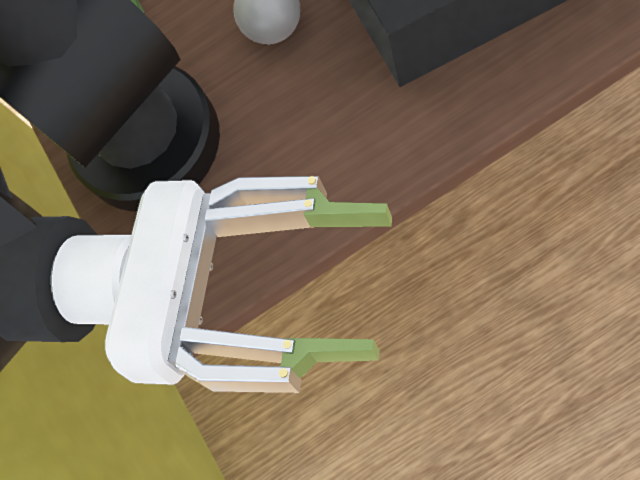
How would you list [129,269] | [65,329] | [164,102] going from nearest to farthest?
[129,269], [65,329], [164,102]

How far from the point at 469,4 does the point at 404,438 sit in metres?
0.819

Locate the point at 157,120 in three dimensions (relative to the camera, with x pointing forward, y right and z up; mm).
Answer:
(645, -126, 93)

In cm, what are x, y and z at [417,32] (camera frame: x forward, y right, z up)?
(62.6, 7.4, 15.7)

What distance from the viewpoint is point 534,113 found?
2.157 feet

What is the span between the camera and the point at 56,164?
2.398 ft

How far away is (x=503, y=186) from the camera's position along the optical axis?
137.7 cm

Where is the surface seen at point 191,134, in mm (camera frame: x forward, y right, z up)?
(673, -104, 86)

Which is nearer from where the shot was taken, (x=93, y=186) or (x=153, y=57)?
(x=153, y=57)

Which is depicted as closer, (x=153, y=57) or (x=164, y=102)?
(x=153, y=57)

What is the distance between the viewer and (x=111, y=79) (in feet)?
1.842

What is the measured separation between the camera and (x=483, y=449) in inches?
49.39

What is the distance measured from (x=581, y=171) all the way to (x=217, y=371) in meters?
1.067

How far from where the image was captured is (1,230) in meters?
0.465

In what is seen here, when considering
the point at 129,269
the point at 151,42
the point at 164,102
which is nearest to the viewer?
the point at 129,269

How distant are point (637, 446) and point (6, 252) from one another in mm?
1031

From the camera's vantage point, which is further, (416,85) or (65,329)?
(416,85)

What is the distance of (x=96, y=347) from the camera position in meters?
1.125

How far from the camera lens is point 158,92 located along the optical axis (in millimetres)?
643

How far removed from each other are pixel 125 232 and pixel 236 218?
25.8 centimetres

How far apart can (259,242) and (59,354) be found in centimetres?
42.9

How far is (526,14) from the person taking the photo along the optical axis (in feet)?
2.205

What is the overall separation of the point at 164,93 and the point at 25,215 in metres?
0.224
